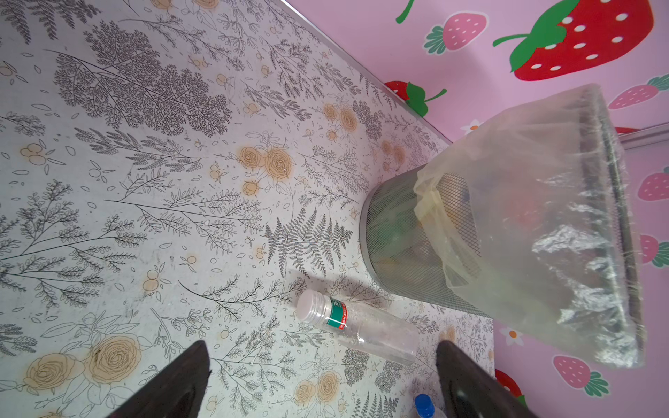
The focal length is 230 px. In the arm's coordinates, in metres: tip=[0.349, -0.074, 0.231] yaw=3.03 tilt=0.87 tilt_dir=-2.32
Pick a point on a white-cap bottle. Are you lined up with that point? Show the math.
White-cap bottle: pixel (361, 331)
Spot straight below the gripper: (217, 296)
Gap right in the picture ≈ 0.170 m
Gap up in the picture ≈ -0.049 m
Picture right, in the arm's axes = (cos(yaw), sin(yaw)) = (cos(3.03), sin(3.03)) = (-0.994, 0.111)
Picture up, in the arm's axes = (-sin(yaw), cos(yaw)) = (-0.111, -0.994)
Move = gap right × picture right + gap up × picture up = 0.170 × (-0.994, 0.111) + (-0.049) × (-0.111, -0.994) = (-0.164, 0.068) m
New position = tip + move = (0.349, -0.074) + (-0.164, 0.068) = (0.185, -0.006) m
Length of the move = √((-0.164)² + 0.068²) = 0.178 m
Lined up (within 0.02 m)? 0.178 ≥ 0.02, so no
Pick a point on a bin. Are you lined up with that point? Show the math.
Bin: pixel (394, 223)
Spot straight below the gripper: (217, 296)
Gap right in the picture ≈ 0.220 m
Gap up in the picture ≈ 0.087 m
Picture right, in the arm's axes = (cos(yaw), sin(yaw)) = (cos(3.03), sin(3.03)) = (-0.994, 0.111)
Picture up, in the arm's axes = (-sin(yaw), cos(yaw)) = (-0.111, -0.994)
Move = gap right × picture right + gap up × picture up = 0.220 × (-0.994, 0.111) + 0.087 × (-0.111, -0.994) = (-0.228, -0.062) m
New position = tip + move = (0.349, -0.074) + (-0.228, -0.062) = (0.121, -0.136) m
Length of the move = √((-0.228)² + (-0.062)²) = 0.236 m
Lined up (within 0.02 m)? 0.236 ≥ 0.02, so no
